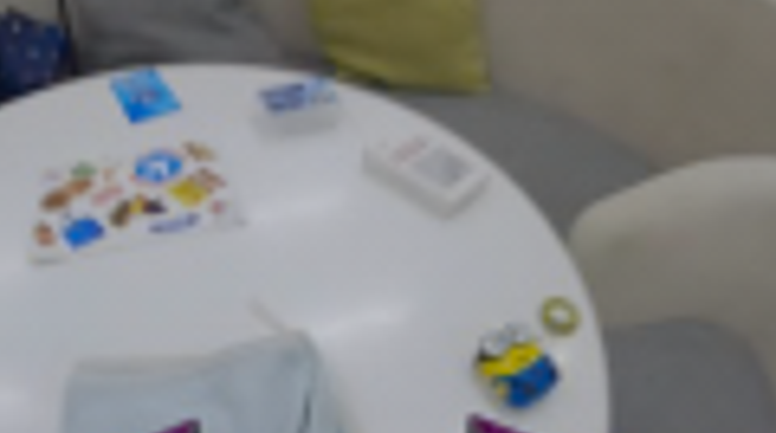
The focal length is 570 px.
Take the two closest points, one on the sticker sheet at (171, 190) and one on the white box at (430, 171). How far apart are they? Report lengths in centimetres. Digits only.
14.4
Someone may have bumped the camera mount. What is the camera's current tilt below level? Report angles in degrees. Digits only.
41
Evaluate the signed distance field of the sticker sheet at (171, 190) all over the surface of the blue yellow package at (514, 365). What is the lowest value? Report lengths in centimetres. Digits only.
26.0
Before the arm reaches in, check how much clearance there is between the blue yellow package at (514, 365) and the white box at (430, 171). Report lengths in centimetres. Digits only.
15.8
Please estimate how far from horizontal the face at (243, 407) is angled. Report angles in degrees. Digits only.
7
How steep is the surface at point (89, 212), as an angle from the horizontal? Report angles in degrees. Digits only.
0
